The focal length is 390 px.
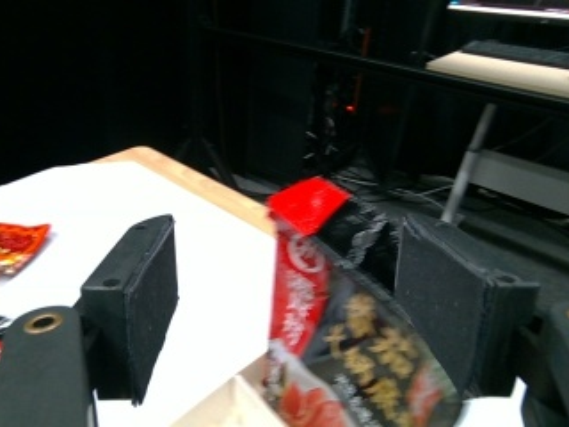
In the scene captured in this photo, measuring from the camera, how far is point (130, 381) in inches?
2.68

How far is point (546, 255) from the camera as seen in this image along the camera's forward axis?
1692 mm

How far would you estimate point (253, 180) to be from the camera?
1.90 metres

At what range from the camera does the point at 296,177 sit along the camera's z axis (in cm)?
184.9

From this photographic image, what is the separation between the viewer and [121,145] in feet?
4.94

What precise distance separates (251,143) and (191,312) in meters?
1.48

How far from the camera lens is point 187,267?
1.487 feet

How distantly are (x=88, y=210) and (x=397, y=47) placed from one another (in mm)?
1518

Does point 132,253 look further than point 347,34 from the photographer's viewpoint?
No

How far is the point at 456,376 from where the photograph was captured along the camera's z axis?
0.263 ft

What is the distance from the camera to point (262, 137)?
1783mm

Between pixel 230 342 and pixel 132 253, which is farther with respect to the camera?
pixel 230 342

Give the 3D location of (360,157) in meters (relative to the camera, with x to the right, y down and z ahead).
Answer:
(0.426, -0.320, 2.249)

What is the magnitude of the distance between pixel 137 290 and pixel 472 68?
48.62 inches

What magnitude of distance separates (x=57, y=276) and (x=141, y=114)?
4.071 ft

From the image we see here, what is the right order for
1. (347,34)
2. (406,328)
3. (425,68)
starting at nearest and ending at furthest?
(406,328)
(425,68)
(347,34)

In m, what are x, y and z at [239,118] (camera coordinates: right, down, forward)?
(-0.202, -0.419, 1.690)

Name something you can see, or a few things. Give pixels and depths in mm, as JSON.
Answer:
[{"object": "pouch", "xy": [340, 347], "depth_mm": 217}]
